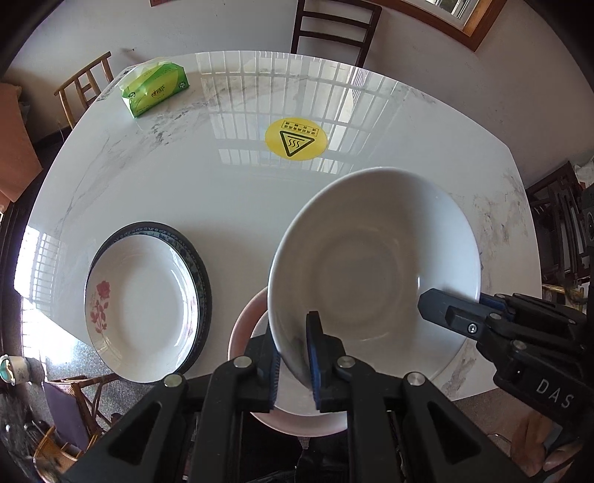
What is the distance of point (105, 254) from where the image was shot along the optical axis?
0.21 metres

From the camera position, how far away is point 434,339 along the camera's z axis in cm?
11.3

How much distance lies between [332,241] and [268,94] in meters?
0.37

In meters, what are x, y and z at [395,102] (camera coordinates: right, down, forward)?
(0.227, -0.343, 0.384)

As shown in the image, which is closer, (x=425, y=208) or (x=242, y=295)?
(x=425, y=208)

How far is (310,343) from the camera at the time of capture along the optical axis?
0.297ft

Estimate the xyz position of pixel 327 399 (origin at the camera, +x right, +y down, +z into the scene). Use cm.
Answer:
(1.2, 4.7, 6.5)

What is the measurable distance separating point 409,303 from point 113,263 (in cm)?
31.9

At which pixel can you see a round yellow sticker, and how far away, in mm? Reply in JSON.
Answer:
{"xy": [296, 138], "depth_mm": 322}

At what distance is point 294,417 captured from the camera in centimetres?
16.6

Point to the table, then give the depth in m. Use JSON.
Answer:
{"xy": [223, 193], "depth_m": 0.287}

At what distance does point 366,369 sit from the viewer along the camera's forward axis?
0.07 metres

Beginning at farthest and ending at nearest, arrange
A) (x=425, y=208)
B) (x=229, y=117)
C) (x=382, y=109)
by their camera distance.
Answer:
(x=382, y=109) → (x=229, y=117) → (x=425, y=208)

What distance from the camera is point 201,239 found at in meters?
0.27

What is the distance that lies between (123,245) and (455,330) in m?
0.32

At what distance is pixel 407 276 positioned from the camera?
139 mm

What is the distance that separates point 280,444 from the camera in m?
0.32

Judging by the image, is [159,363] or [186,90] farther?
[186,90]

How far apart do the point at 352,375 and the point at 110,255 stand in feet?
0.96

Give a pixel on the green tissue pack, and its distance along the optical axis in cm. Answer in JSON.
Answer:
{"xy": [156, 88], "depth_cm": 28.8}
